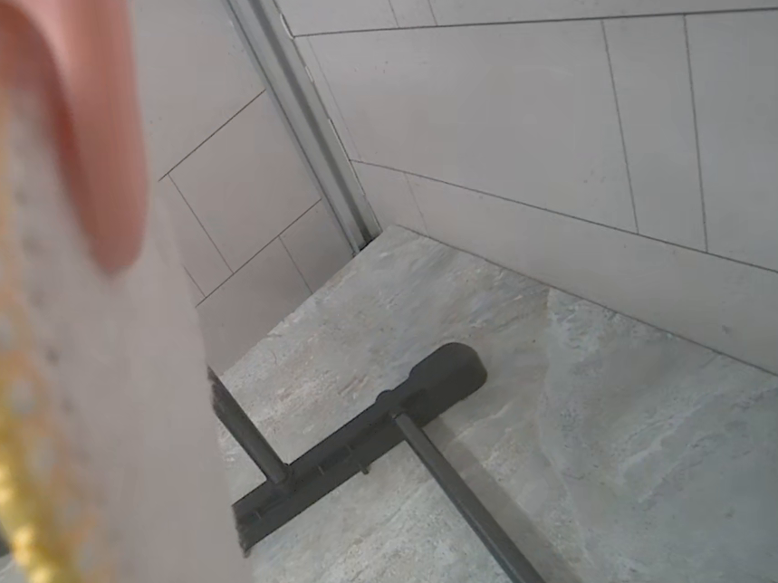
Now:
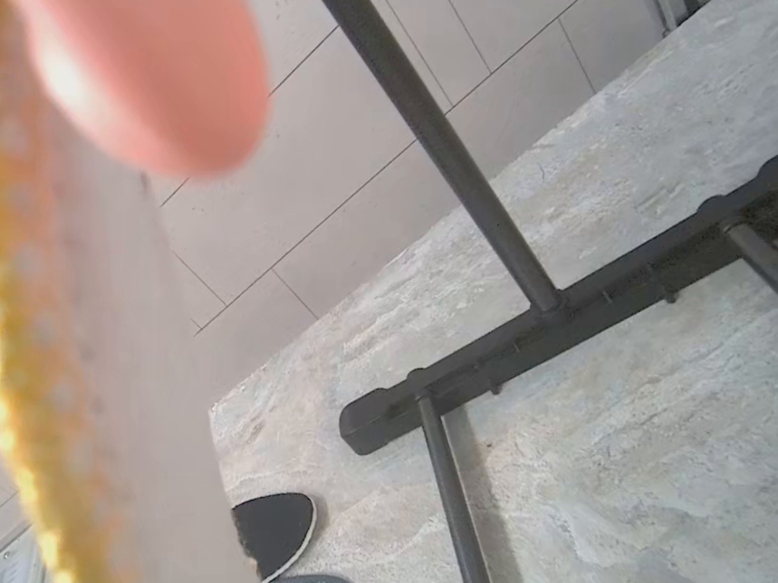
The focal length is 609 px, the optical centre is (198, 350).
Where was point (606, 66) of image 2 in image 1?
[318, 272]
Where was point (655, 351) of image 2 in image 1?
[358, 516]
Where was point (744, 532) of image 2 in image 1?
out of view
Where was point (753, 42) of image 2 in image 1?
[404, 271]
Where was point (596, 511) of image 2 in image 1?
out of view
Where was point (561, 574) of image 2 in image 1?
out of view
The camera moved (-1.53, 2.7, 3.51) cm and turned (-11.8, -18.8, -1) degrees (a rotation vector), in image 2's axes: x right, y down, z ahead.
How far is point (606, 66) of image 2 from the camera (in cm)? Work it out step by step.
Same point in image 1: (318, 272)
Lens distortion: small, but non-square pixels can throw off triangulation
Depth by eye ≈ 53.6 cm
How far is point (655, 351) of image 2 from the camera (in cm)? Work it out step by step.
Same point in image 1: (358, 516)
Lens distortion: small, but non-square pixels can throw off triangulation
Depth by eye ≈ 34.5 cm
